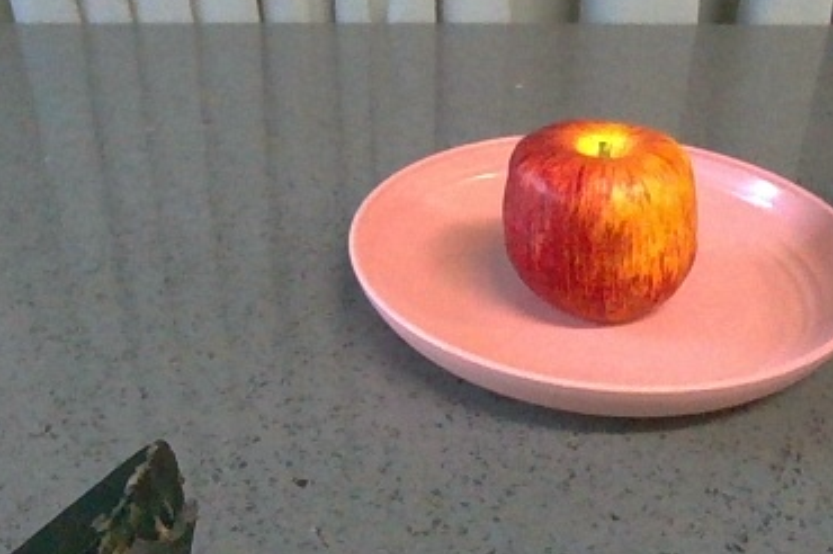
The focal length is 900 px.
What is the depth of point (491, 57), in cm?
65.4
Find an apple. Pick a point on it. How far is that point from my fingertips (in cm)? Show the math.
Where the fingertips would meet: at (539, 454), depth ≈ 10.2 cm
Apple: at (599, 197), depth ≈ 29.8 cm
Ahead = object depth − fingertip depth = 29.8 − 10.2 = 19.6 cm
Right of the fingertips ≈ 3.7 cm
Down from the fingertips ≈ -4.4 cm
Straight-line distance = √(ahead² + right² + down²) = √(19.6² + 3.7² + (-4.4)²) = 20.4 cm
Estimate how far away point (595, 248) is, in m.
0.30
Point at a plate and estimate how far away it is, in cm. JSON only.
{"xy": [780, 291], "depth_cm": 34.9}
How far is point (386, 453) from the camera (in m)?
0.28
